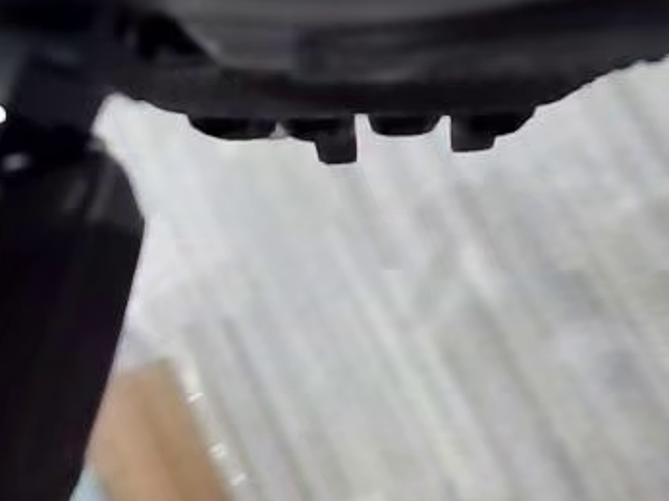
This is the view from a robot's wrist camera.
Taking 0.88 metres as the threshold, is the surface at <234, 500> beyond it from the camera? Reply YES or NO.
YES
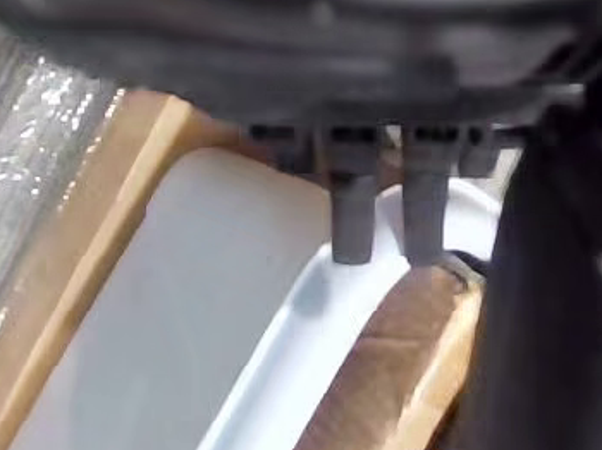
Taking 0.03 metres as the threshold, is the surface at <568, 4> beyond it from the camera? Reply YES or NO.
YES
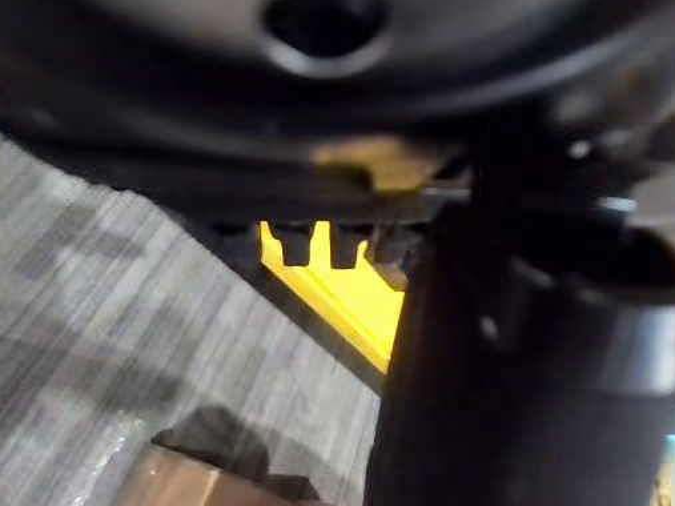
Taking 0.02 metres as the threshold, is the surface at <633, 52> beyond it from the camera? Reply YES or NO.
YES
